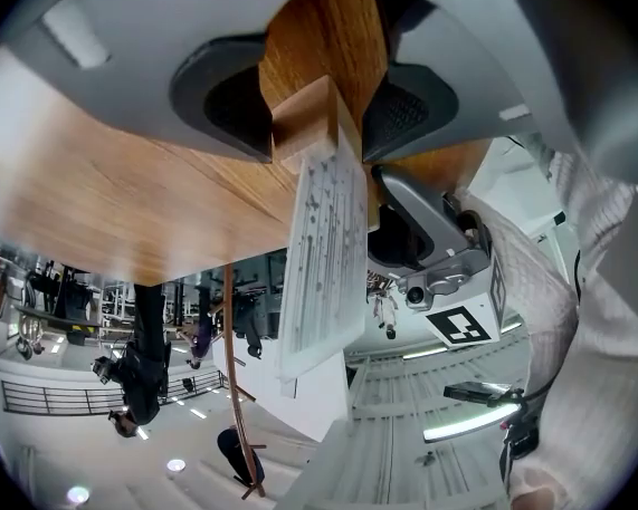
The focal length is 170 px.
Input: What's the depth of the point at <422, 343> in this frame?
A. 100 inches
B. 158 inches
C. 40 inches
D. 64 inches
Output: B. 158 inches
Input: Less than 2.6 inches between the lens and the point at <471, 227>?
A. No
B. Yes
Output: A. No
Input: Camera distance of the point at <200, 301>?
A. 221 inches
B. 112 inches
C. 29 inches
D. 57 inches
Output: B. 112 inches
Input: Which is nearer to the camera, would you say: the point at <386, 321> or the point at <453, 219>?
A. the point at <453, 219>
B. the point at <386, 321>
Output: A. the point at <453, 219>
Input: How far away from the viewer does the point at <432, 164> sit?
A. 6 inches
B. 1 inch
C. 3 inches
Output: A. 6 inches
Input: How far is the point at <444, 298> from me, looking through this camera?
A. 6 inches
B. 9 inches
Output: A. 6 inches
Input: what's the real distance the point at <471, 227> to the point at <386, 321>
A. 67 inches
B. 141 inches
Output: B. 141 inches
